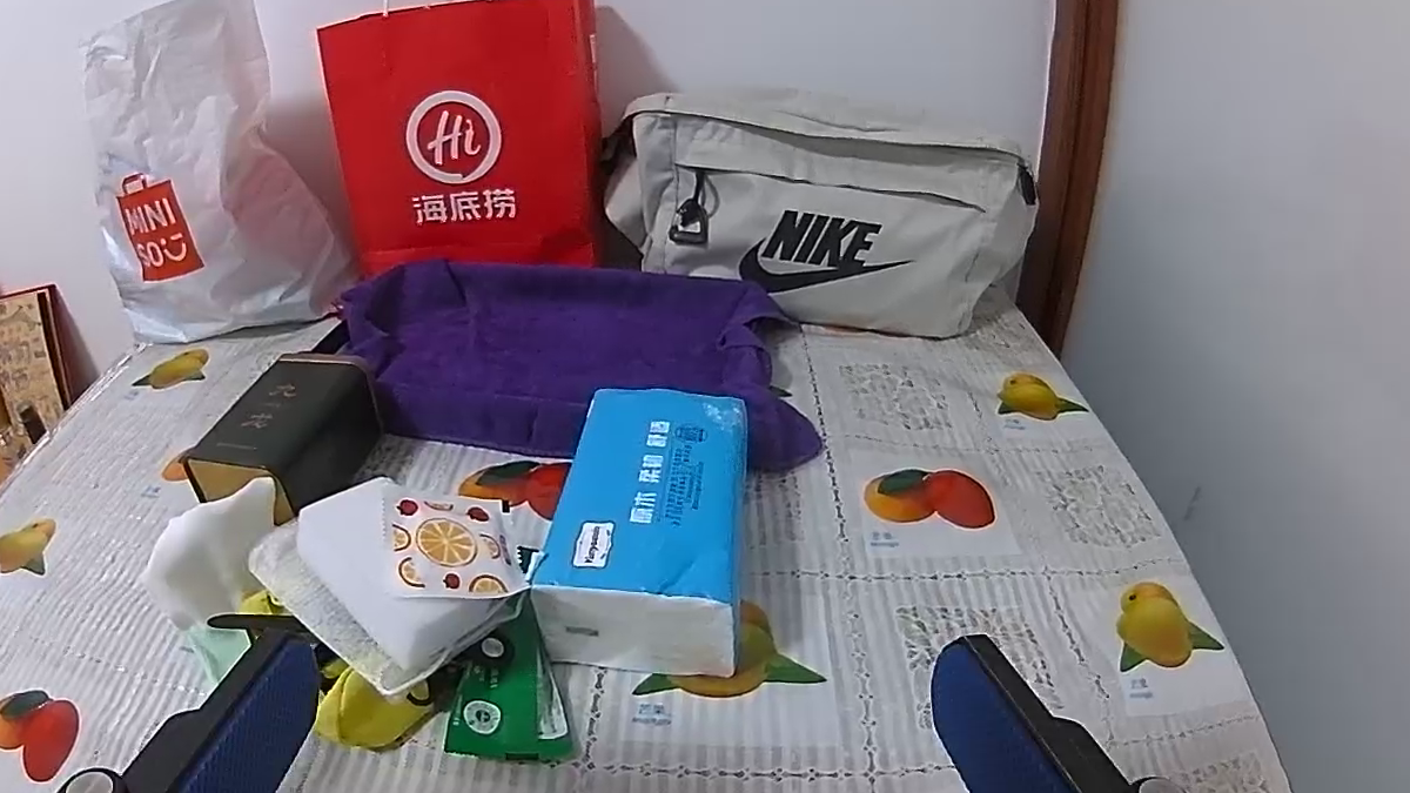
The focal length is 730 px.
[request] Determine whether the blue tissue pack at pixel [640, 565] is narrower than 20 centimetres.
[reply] Yes
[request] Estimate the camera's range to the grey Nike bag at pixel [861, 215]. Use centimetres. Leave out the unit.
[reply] 54.4
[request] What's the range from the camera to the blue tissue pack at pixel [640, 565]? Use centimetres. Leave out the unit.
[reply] 30.5
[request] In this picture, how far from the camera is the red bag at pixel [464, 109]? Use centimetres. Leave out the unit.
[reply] 56.1
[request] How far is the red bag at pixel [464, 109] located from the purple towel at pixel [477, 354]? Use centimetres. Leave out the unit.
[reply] 21.1
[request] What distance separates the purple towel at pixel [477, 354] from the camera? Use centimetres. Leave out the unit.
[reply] 56.9
